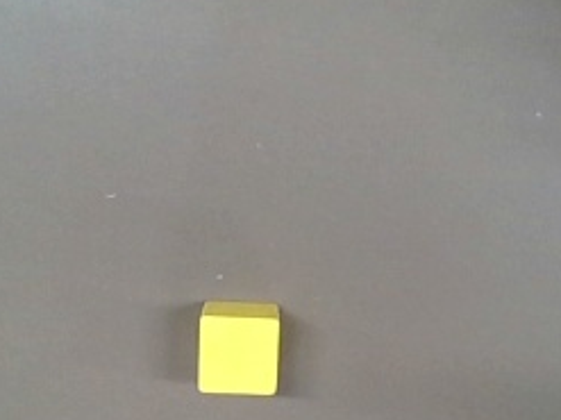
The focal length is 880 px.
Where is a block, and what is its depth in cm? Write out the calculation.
Pixel: (241, 348)
Opposite edges: (199, 347), (281, 350)
Size in the image = √((281 - 199)² + (350 - 347)²) = 82 px
Real size ≈ 5.1 cm
Distance = focal length · real size / size in the image = 880 · 5.1 / 82 = 54.7 cm
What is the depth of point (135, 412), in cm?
61.6
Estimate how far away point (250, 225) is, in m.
0.592
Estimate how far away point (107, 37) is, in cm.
57.4
